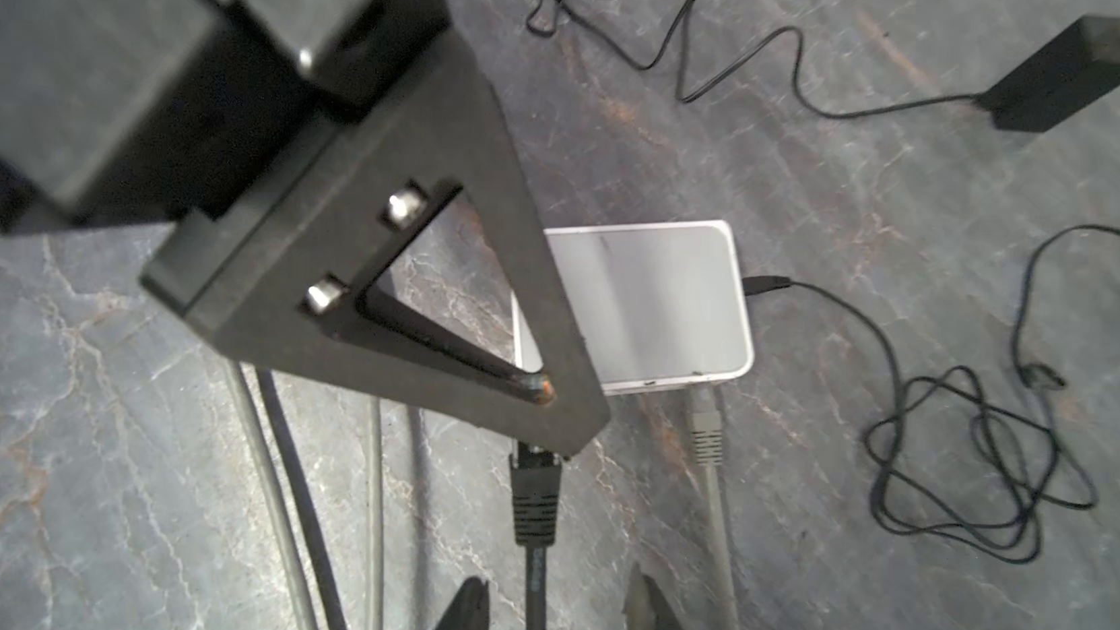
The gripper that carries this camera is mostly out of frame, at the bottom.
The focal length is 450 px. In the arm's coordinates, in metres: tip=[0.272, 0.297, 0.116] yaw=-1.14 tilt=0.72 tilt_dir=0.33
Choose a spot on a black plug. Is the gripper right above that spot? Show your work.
Black plug: pixel (537, 494)
Going straight down, the gripper lands at: (541, 570)
Error right in the image ≈ -0.002 m
Error up in the image ≈ 0.020 m
Image right, in the arm's axes = (cos(yaw), sin(yaw)) = (cos(-1.14), sin(-1.14)) = (0.418, -0.909)
Image up, in the arm's axes = (-sin(yaw), cos(yaw)) = (0.909, 0.418)
Move = error right · image right + error up · image up = -0.002 · (0.418, -0.909) + 0.020 · (0.909, 0.418) = (0.017, 0.010) m
New position = tip + move = (0.272, 0.297) + (0.017, 0.010) = (0.289, 0.307) m
Length of the move = √(0.017² + 0.010²) = 0.01972 m
Lined up (within 0.02 m)? 0.01972 < 0.02, so yes
